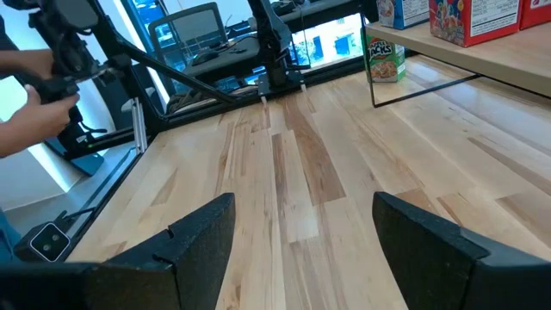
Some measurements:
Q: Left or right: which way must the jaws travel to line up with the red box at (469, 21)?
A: I'd say right.
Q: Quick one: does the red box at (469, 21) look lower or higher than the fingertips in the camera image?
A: The red box at (469, 21) is higher in the camera image.
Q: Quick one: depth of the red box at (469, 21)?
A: 0.231 m.
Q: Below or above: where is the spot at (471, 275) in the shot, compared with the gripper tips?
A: In the shot, the spot at (471, 275) is below the gripper tips.
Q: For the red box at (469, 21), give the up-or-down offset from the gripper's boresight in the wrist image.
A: Move 0.079 m up.
